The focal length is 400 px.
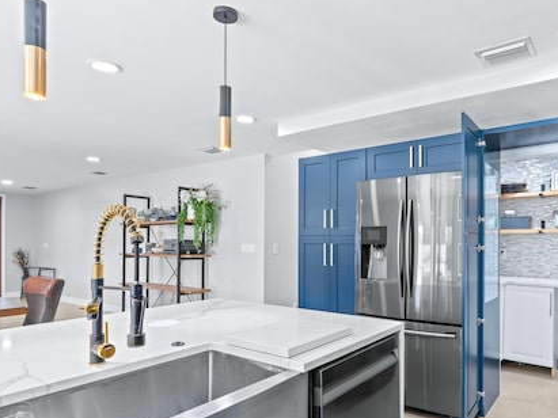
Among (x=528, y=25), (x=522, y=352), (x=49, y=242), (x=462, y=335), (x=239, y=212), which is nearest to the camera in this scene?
(x=528, y=25)

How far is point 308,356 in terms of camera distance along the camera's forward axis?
1308mm

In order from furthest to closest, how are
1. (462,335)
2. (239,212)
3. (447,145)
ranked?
1. (239,212)
2. (447,145)
3. (462,335)

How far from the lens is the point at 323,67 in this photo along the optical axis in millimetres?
2719

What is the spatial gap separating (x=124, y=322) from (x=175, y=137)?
3105mm

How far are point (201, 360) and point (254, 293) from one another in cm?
379

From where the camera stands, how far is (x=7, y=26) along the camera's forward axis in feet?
8.12

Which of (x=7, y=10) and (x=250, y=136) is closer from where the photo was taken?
(x=7, y=10)

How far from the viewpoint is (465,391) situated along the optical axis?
2.47 metres

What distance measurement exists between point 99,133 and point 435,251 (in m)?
3.69

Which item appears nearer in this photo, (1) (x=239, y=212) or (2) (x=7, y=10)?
(2) (x=7, y=10)

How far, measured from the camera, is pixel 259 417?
1.11 meters

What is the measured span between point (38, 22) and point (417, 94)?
247 cm

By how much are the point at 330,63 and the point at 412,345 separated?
6.80ft

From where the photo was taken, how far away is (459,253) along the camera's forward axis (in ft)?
8.73

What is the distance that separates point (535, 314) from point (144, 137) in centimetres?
452

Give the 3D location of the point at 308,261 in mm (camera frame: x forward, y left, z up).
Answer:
(3964, -311, -523)

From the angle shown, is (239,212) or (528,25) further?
(239,212)

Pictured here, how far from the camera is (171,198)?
22.3 feet

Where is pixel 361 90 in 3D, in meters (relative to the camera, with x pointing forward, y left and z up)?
(3.07, -0.64, 0.89)

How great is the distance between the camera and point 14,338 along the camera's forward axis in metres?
1.63

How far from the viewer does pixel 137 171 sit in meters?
7.02

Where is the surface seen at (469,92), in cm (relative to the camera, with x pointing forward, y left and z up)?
(274, -134, 81)
